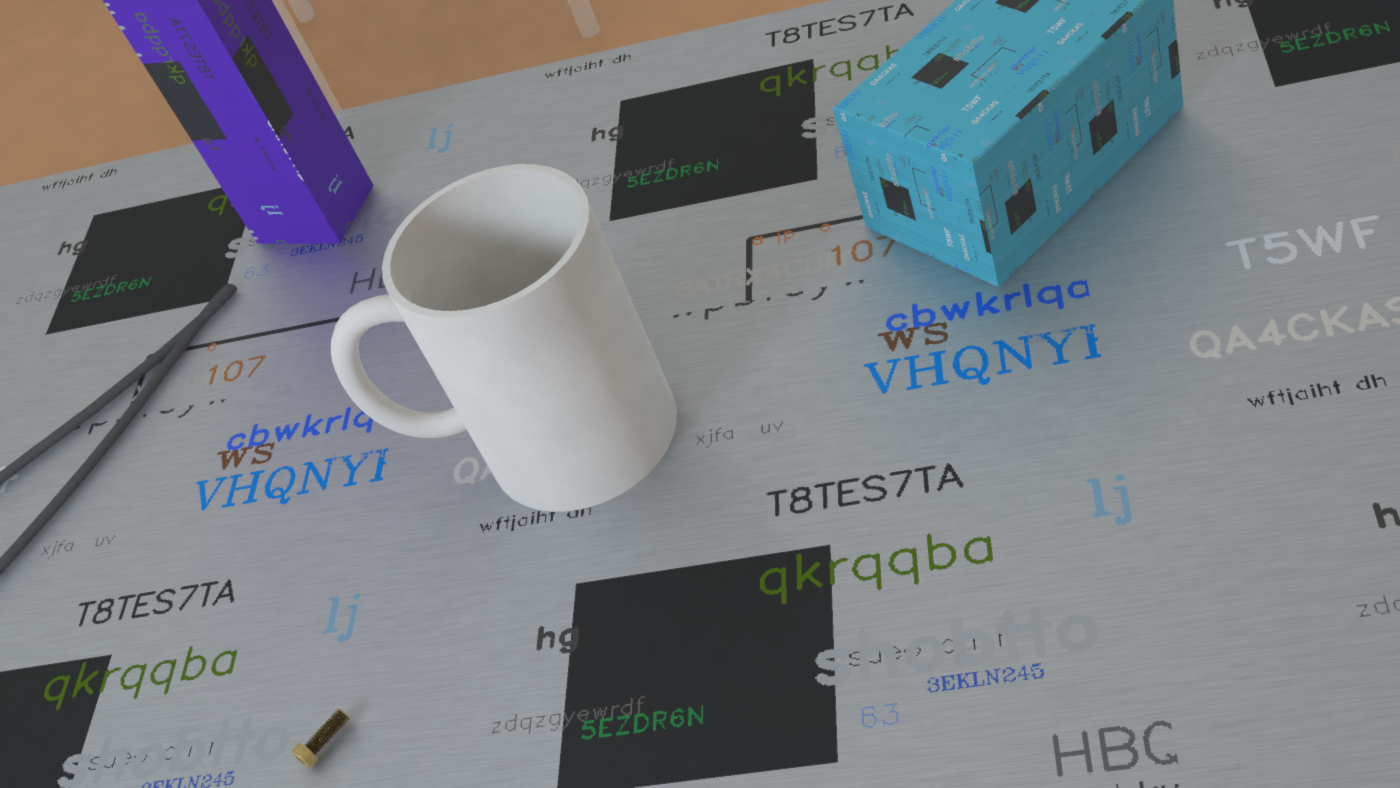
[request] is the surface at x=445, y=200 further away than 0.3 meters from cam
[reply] Yes.
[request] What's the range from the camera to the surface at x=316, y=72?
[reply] 2.313 meters.
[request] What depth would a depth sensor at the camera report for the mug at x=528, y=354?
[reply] 0.577 meters.
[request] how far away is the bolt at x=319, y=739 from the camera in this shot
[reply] 0.588 meters.
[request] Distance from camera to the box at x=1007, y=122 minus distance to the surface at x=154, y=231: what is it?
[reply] -0.225 meters.
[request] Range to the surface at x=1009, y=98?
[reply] 0.624 meters.
